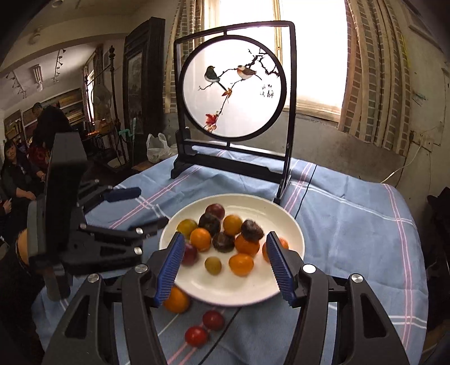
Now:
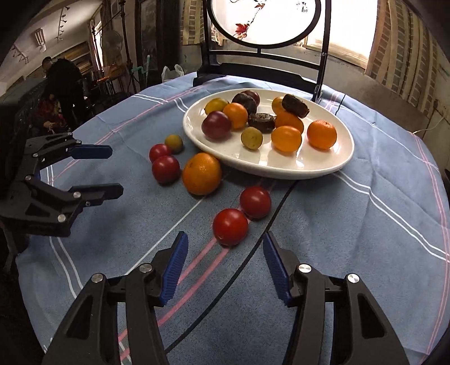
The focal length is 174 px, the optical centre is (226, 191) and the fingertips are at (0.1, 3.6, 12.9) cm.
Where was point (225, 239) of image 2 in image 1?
[193, 344]
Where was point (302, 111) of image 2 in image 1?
[257, 237]
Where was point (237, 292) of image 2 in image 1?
out of view
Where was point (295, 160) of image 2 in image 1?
[248, 279]
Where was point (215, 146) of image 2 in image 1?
[186, 271]
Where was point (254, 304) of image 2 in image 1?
out of view
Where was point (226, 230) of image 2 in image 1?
[193, 340]
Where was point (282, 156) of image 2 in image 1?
[238, 277]
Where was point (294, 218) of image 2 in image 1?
[240, 330]
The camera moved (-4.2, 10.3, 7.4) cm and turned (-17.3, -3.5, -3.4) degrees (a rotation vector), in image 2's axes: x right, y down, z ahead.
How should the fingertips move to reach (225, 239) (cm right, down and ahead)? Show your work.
In image 1: (193, 344)
Lens distortion: too large to triangulate
Depth by eye: about 13.3 cm
Right of the camera: about 0.0 cm
Down from the camera: about 3.8 cm
From the fingertips = (right, down, depth) - fingertips = (0.0, 3.8, 13.3) - (0.1, 3.6, 12.9) = (-0.1, 0.2, 0.4) cm
Would closing now pinch that exact spot? yes
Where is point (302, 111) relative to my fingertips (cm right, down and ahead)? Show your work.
In image 1: (257, 237)
Lens distortion: too large to triangulate
Depth by eye: about 20.2 cm
Right of the camera: about 10.3 cm
Down from the camera: about -10.8 cm
From the fingertips = (right, down, depth) - fingertips = (10.3, -10.8, 20.2) - (0.1, 3.6, 12.9) = (10.2, -14.4, 7.3) cm
Would closing now pinch that exact spot? no
